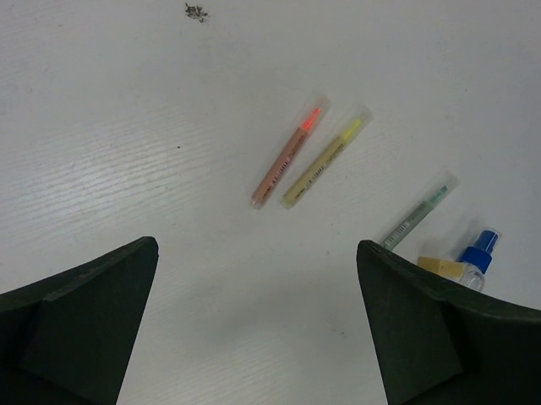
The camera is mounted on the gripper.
What's the camera depth reading for the yellow-green pen at 323,159?
[a] 50.1 centimetres
[b] 29.1 centimetres
b
I need the actual distance from the grey pen at 412,218 to the yellow-green pen at 323,159, not the on-screen one.
[a] 4.9 centimetres
[b] 20.6 centimetres
[c] 10.0 centimetres
c
How far from the camera would you say the orange-red pen at 286,156 is?
[a] 28.9 centimetres
[b] 55.4 centimetres
a
